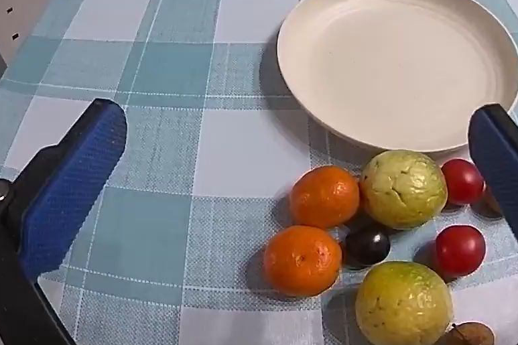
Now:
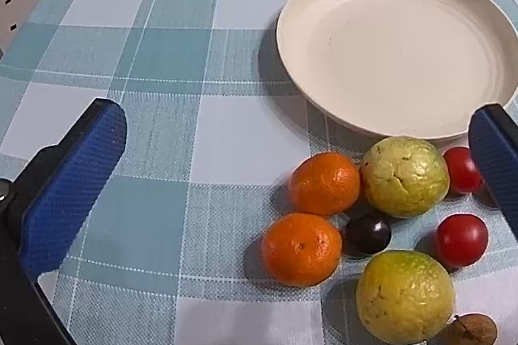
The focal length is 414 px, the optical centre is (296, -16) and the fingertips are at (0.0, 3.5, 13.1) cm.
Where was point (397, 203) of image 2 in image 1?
[396, 215]
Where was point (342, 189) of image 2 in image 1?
[342, 202]
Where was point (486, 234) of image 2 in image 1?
[483, 244]
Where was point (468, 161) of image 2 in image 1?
[465, 173]
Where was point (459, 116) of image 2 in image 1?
[457, 129]
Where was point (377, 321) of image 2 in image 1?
[376, 330]
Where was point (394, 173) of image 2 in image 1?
[392, 187]
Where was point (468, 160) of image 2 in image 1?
[465, 171]
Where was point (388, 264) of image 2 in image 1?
[386, 275]
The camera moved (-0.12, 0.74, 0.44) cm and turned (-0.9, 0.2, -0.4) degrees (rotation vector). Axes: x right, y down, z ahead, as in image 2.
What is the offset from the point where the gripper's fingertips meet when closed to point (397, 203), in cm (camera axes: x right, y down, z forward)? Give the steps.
Same point in image 1: (396, 215)
Lens distortion: too large to triangulate
Depth: about 21.8 cm
Right of the camera: about 6.1 cm
Down from the camera: about 13.2 cm
Offset = (right, down, depth) - fingertips = (6.1, 13.2, 21.8) - (0.0, 3.5, 13.1) = (6.1, 9.7, 8.7) cm
Between the fingers? no
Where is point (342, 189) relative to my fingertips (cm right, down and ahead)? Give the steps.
Same point in image 1: (342, 202)
Lens distortion: too large to triangulate
Depth: about 22.7 cm
Right of the camera: about 2.8 cm
Down from the camera: about 12.5 cm
Offset = (right, down, depth) - fingertips = (2.8, 12.5, 22.7) - (0.0, 3.5, 13.1) = (2.8, 9.0, 9.6) cm
Between the fingers? no
